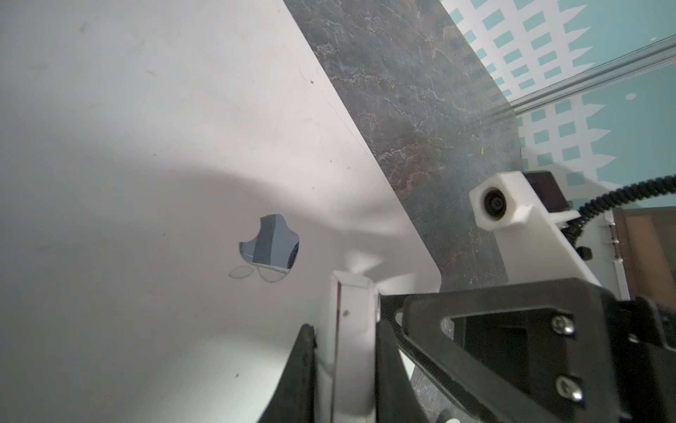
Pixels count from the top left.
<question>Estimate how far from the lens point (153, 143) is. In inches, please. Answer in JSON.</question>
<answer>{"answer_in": 3.8}</answer>
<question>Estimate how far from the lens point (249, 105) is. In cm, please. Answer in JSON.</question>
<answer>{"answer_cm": 12.6}</answer>
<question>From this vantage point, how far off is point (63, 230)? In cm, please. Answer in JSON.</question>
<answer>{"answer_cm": 7.9}</answer>
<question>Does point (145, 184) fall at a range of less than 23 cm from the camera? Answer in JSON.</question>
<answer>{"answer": true}</answer>
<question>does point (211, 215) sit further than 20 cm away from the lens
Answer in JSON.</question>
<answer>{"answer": false}</answer>
